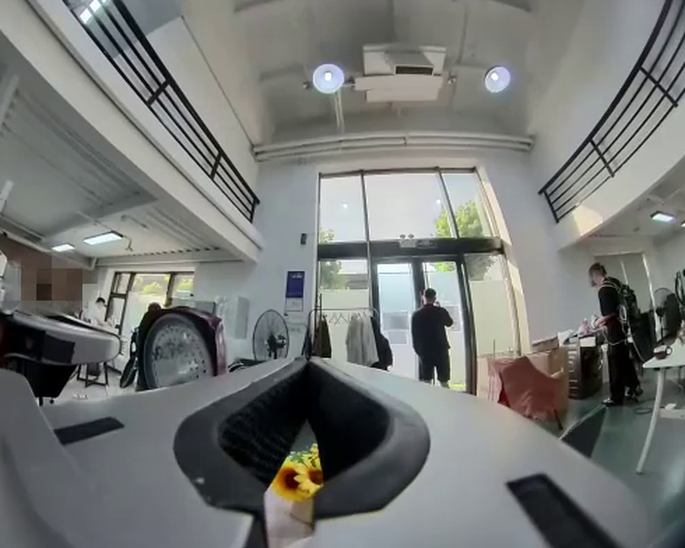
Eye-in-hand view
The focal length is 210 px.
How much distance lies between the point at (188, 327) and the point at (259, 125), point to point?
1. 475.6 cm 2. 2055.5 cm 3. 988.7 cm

1

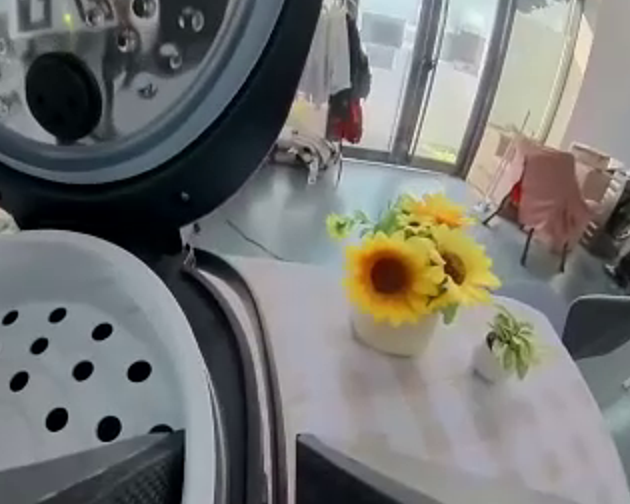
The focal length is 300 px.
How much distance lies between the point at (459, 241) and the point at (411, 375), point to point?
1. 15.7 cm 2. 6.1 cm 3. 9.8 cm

1

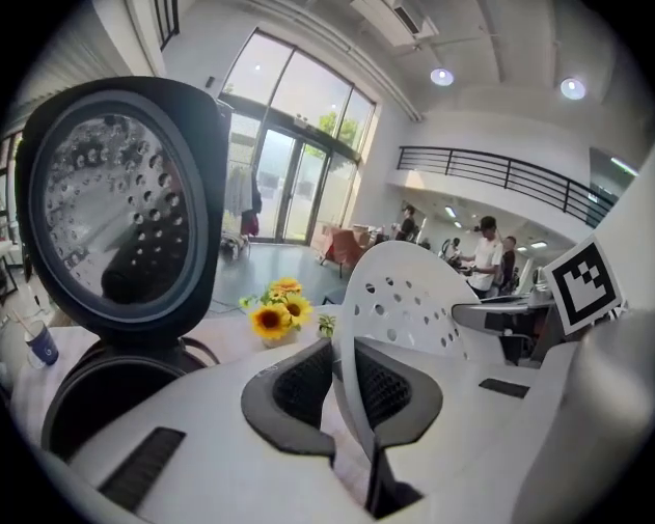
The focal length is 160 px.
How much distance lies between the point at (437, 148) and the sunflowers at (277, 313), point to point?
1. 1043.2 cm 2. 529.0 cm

2

